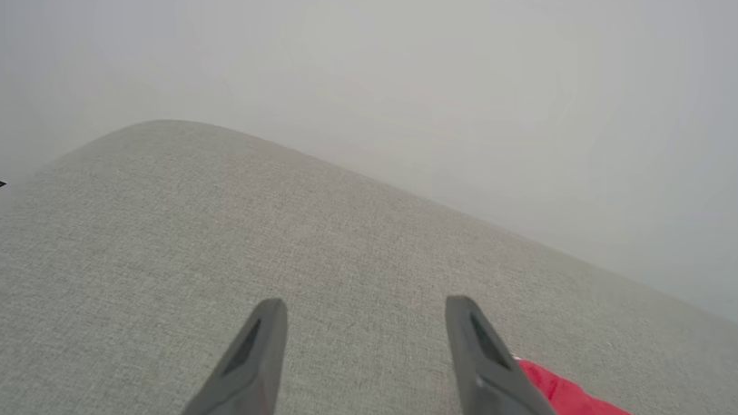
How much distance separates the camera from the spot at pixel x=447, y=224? 0.412 m
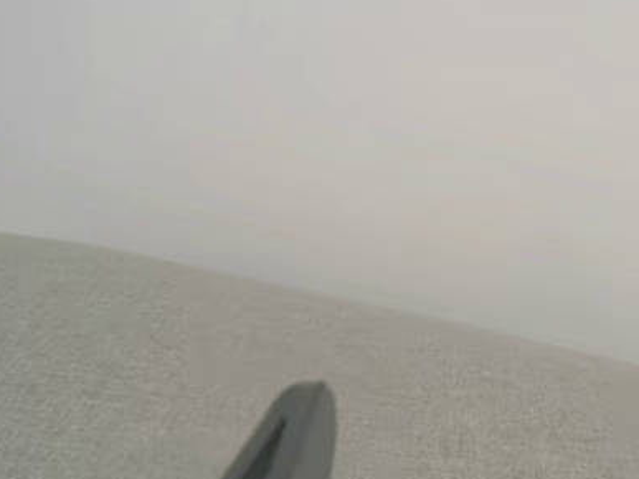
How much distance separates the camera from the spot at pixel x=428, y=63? 0.584 m
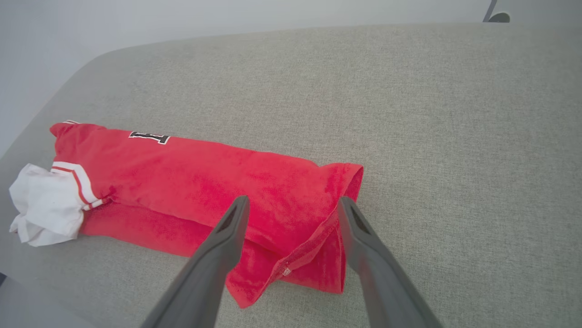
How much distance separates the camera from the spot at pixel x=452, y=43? 0.294 m
